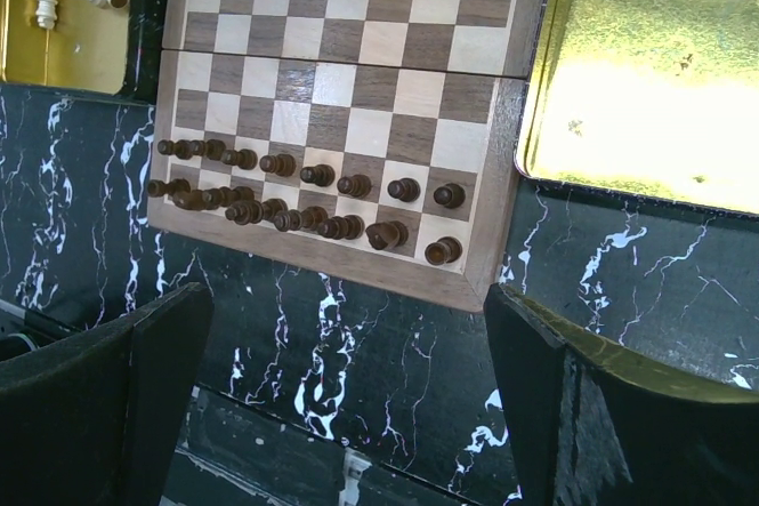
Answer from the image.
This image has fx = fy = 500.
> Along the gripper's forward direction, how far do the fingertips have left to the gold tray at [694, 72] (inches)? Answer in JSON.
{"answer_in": 6.3}
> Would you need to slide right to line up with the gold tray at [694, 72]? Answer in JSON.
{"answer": true}
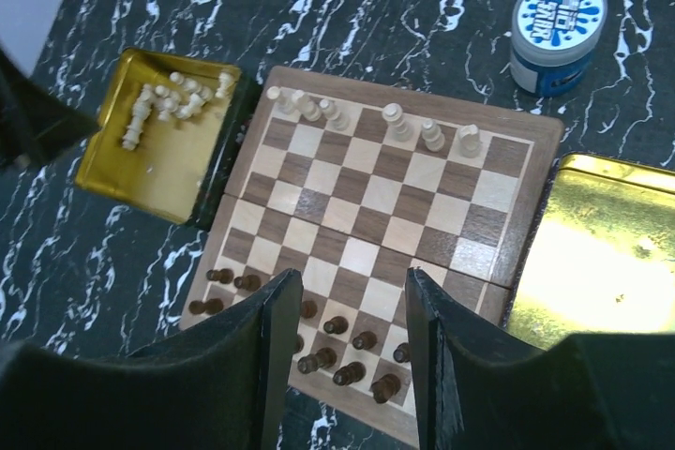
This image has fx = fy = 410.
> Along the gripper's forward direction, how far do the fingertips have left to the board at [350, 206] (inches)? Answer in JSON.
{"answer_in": 6.7}
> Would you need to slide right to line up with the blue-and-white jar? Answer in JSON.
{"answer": true}
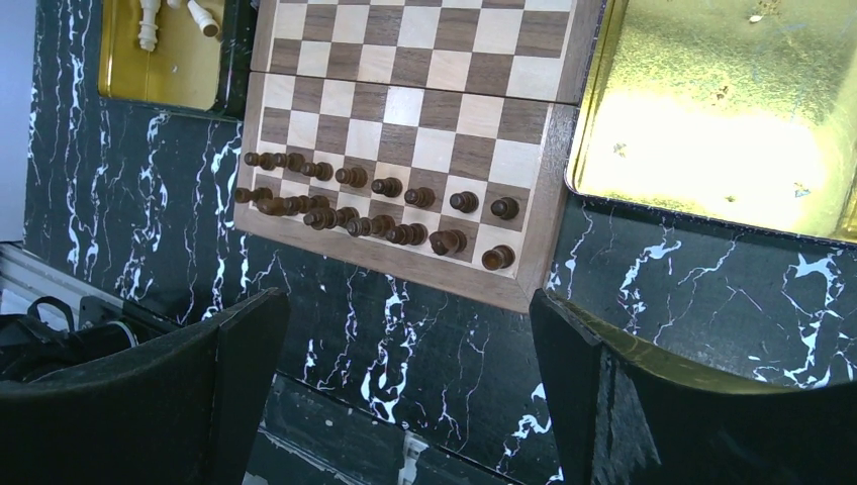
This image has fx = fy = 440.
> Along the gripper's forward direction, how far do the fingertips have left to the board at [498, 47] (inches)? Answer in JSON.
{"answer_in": 8.4}
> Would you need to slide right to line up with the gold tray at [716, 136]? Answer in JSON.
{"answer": true}
